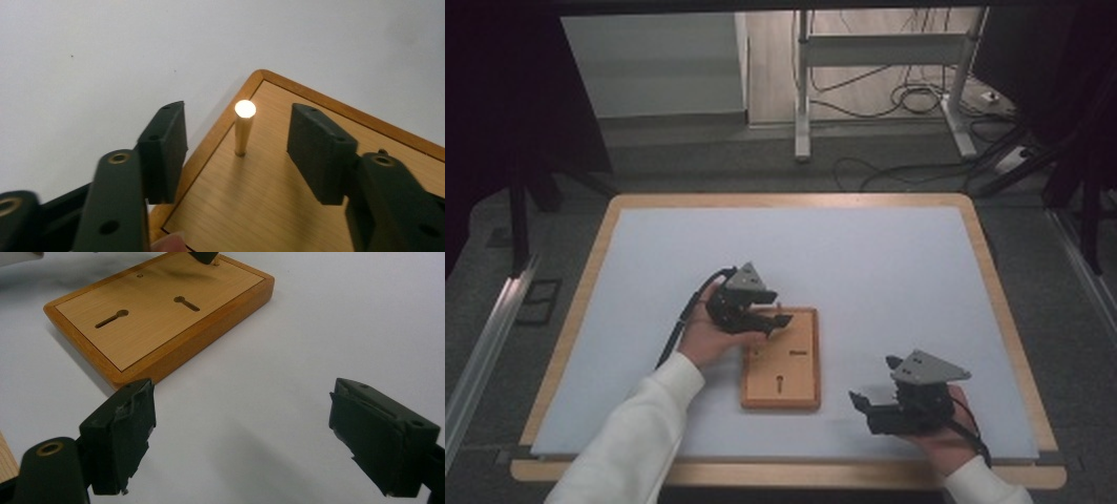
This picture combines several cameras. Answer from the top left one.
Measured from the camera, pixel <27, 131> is 6 in away.
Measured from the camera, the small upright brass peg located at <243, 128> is 4 in away.
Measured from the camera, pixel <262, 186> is 4 in away.
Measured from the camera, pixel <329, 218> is 4 in away.
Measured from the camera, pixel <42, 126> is 6 in away.
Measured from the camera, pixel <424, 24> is 9 in away.
